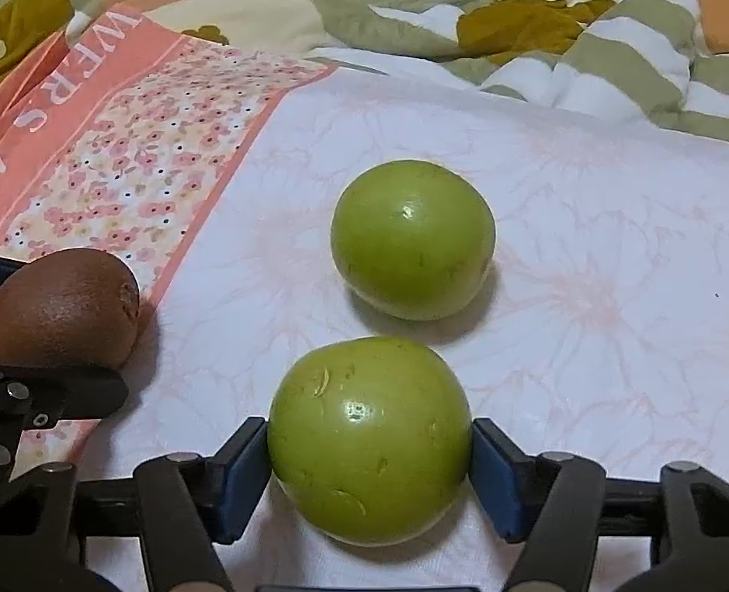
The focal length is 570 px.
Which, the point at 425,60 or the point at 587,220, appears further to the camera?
the point at 425,60

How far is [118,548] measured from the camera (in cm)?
15.5

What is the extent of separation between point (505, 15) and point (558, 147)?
459 mm

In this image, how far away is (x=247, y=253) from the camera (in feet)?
0.75

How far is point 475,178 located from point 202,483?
0.593ft

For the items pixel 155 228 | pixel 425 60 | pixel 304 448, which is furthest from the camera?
pixel 425 60

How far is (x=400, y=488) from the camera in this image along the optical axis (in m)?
0.12

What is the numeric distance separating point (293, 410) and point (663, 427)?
124mm

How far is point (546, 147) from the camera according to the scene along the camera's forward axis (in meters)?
0.25

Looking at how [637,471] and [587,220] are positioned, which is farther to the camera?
[587,220]

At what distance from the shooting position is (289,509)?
170 millimetres

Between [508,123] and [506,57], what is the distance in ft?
1.28

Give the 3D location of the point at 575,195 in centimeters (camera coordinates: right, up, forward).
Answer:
(8.8, 4.2, 23.0)

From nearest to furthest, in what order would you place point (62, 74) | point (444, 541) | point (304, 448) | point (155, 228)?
point (304, 448) < point (444, 541) < point (155, 228) < point (62, 74)

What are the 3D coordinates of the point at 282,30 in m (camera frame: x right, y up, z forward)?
(-0.097, 0.314, 0.633)

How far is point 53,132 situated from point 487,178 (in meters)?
0.25

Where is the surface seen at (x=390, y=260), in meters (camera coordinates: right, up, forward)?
(0.008, 0.011, 0.177)

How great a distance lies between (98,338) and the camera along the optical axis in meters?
0.18

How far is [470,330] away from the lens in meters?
0.20

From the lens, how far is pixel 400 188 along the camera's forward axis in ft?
0.58

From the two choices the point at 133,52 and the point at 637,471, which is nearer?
the point at 637,471

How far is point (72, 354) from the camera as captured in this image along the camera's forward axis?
0.564 feet
